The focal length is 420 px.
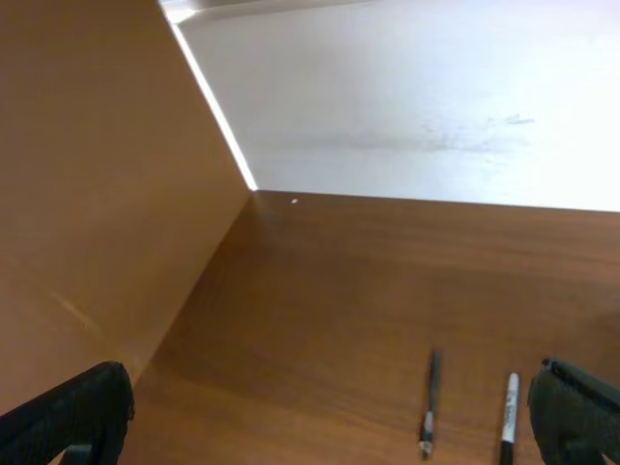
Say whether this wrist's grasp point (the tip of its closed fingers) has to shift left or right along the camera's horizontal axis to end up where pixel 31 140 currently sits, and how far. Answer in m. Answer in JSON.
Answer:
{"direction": "left", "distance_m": 0.322}

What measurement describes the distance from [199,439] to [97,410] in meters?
0.559

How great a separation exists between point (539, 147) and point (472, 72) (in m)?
0.162

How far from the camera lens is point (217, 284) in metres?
0.765

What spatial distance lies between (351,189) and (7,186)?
1.790ft

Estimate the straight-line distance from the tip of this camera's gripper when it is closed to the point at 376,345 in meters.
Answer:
0.532

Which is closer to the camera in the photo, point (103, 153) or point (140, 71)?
point (103, 153)

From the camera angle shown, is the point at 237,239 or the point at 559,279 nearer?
the point at 559,279

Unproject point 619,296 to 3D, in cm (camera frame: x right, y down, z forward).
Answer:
(43.1, 8.9, 55.4)

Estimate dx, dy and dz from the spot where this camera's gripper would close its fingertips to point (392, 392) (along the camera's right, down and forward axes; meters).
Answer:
(0.105, 0.178, 0.455)

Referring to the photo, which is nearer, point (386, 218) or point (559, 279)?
point (559, 279)

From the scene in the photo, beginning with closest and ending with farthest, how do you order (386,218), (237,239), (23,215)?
(23,215) → (386,218) → (237,239)

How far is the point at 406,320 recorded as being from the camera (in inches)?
24.27

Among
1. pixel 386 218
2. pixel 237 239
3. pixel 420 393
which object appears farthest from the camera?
pixel 237 239

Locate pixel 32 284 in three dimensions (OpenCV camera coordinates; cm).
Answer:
(-32.4, 6.2, 50.8)

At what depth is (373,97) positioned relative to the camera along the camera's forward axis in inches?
25.93

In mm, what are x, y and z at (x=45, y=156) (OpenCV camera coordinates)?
(-312, -90, 513)

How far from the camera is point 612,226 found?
2.073 ft

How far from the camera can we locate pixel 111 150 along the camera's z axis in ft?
1.952

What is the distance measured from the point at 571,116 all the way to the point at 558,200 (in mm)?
163

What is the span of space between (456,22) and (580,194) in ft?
1.138

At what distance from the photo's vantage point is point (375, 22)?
0.570 m

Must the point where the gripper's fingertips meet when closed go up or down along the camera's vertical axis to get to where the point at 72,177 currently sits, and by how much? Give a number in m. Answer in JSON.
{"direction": "up", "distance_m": 0.103}

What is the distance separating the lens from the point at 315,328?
0.649 meters

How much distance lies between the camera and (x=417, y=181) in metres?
0.754

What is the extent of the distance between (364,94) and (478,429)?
1.638 ft

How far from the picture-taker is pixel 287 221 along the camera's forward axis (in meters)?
0.833
